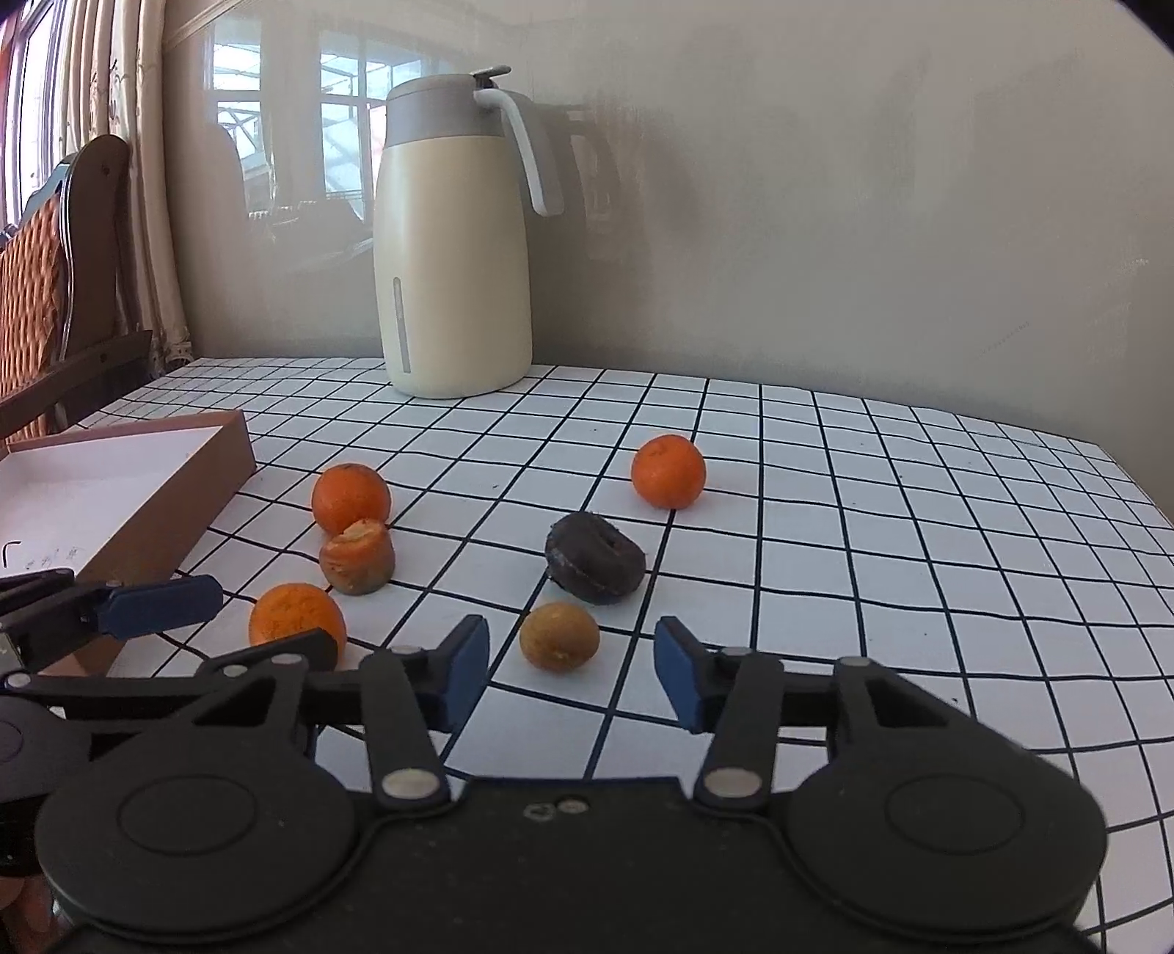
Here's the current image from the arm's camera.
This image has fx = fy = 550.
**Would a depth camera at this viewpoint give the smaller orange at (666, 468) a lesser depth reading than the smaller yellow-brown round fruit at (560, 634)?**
No.

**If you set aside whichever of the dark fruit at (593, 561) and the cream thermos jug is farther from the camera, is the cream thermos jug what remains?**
No.

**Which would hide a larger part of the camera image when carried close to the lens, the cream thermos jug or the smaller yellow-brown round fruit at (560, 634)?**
The cream thermos jug.

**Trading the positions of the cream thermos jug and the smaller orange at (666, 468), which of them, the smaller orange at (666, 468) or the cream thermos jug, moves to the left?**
The smaller orange.

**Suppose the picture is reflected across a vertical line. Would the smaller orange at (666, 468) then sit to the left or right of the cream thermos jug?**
Left.

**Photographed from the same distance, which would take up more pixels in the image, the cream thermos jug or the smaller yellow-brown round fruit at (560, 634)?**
The cream thermos jug.

